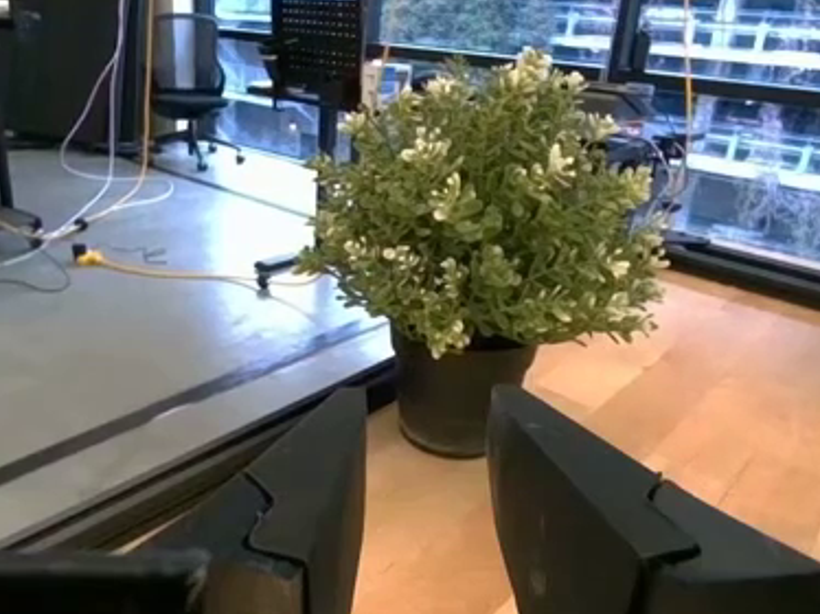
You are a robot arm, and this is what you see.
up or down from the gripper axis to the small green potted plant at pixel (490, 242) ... Down
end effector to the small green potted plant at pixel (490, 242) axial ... 220 mm
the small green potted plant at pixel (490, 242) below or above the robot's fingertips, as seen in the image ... Above
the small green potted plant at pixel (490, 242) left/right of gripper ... Right
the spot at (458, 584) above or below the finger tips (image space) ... Below
